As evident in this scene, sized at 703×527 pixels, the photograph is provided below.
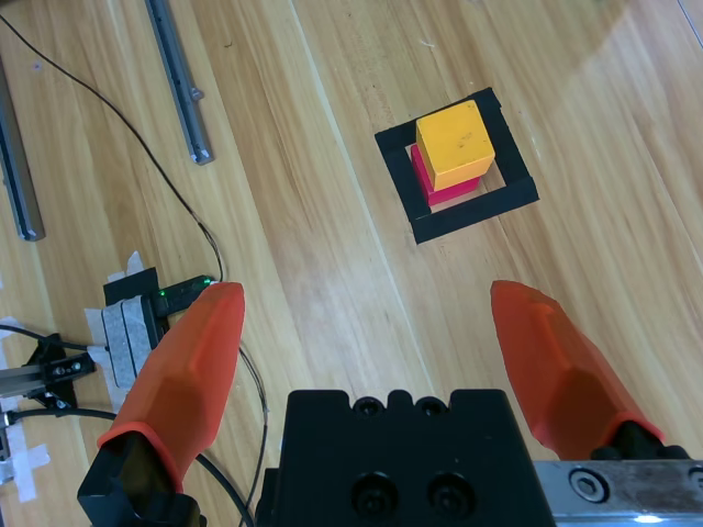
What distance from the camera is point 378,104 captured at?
368 mm

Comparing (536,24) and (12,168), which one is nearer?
(536,24)

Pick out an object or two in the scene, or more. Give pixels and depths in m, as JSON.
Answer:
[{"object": "red block", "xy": [437, 198], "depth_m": 0.335}, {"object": "yellow block", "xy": [460, 143], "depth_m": 0.273}]

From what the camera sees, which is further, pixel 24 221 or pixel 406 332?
pixel 24 221

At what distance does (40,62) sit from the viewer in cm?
43.3

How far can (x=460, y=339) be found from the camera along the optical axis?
339mm

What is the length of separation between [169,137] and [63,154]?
0.380 feet

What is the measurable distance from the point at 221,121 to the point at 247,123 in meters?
0.026

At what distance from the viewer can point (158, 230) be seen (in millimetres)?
394

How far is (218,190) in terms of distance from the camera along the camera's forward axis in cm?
38.7

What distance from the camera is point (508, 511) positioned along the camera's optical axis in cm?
6.1

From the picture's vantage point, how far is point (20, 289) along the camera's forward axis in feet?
1.359

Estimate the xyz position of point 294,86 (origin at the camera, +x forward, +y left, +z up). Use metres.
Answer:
(0.383, 0.050, 0.167)

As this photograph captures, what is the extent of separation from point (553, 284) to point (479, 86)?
0.173m

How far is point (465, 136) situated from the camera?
0.895ft

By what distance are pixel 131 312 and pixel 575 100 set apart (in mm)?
406

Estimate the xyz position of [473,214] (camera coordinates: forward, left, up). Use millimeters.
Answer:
(346, -99, 47)
